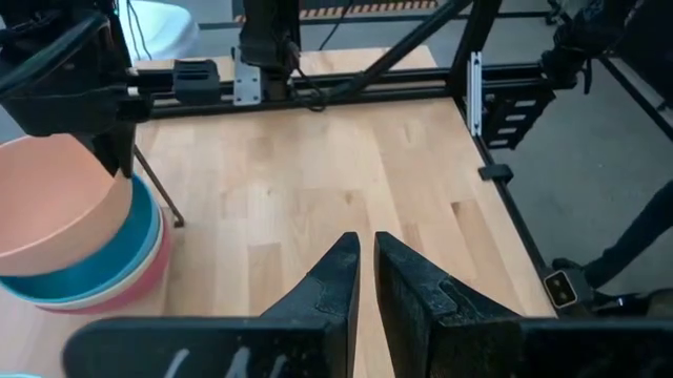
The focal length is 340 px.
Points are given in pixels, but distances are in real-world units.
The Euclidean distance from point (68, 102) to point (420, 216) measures 45.8 centimeters.
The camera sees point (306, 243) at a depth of 51.3 centimeters.
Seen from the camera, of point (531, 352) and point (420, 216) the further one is point (420, 216).
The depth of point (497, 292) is 48.4 centimeters.
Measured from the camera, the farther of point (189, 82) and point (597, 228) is point (597, 228).
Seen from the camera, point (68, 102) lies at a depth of 22.7 centimeters.
